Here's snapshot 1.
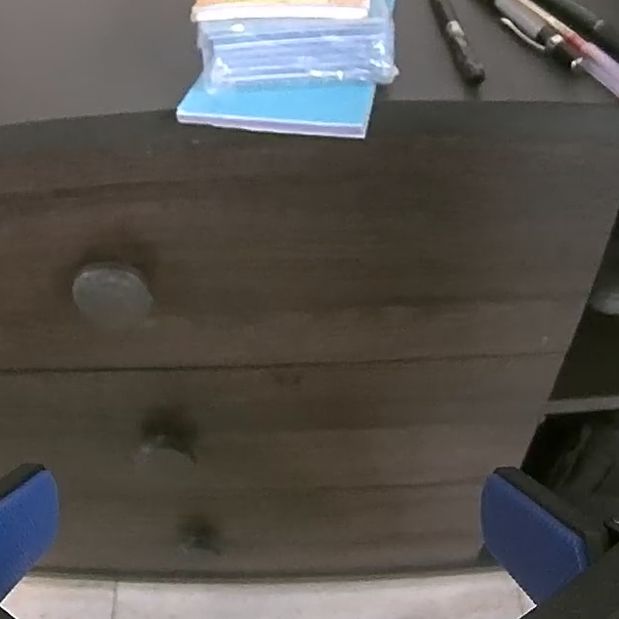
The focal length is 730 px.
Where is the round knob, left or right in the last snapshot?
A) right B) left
B)
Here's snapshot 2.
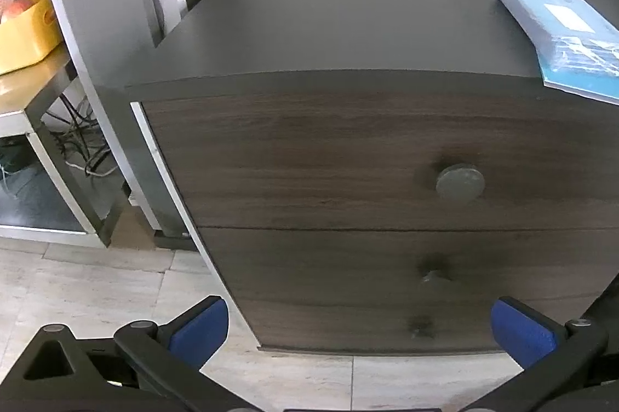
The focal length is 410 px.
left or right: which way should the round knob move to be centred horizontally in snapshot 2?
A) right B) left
B)
